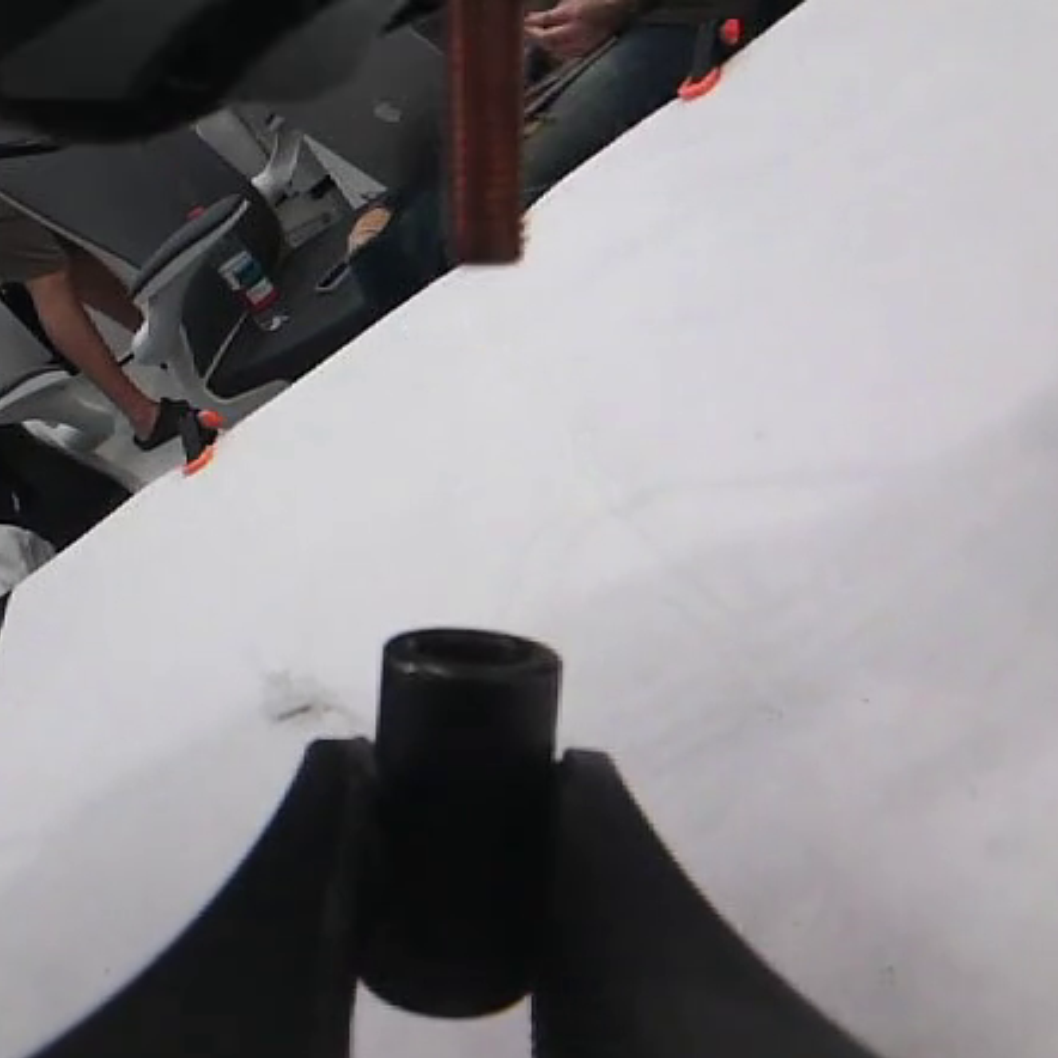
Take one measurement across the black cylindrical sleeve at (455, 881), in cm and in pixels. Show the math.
Actual size ~ 3.8 cm
Endpoints: (444, 1017), (477, 630)
Apparent size = sqrt((477 - 444)**2 + (1017 - 630)**2) = 388 px
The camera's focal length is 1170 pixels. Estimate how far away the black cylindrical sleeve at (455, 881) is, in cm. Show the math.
Distance from the camera = focal length * actual size / apparent size = 1170 * 3.8 / 388 = 11.5 cm
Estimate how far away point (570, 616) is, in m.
0.33
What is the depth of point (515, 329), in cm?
51.1
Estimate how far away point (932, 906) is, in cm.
20.9
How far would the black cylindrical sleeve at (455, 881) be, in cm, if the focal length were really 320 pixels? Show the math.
Distance from the camera = focal length * actual size / apparent size = 320 * 3.8 / 388 = 3.1 cm
